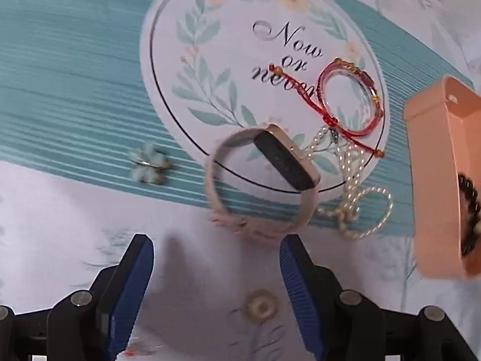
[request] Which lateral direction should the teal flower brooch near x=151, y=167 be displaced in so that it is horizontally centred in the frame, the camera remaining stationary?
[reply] Right.
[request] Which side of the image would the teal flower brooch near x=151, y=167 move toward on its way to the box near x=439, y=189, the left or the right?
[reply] Right.
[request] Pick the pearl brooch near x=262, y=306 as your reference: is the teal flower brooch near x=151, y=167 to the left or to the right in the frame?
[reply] Left.
